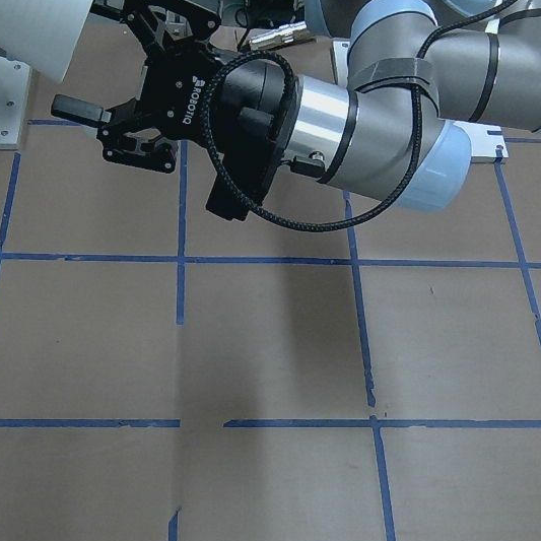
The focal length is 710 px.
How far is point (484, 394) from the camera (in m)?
0.89
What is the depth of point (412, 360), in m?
0.91
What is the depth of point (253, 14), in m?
2.18
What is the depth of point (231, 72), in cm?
51.4
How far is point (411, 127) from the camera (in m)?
0.54
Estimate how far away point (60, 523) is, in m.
0.79
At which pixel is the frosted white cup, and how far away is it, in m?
(32, 10), 0.448 m
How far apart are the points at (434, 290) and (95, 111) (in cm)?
56.7
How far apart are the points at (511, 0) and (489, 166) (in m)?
0.50
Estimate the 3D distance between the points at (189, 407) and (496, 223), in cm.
53.0
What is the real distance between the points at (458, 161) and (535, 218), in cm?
55.0
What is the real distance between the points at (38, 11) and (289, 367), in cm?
55.3
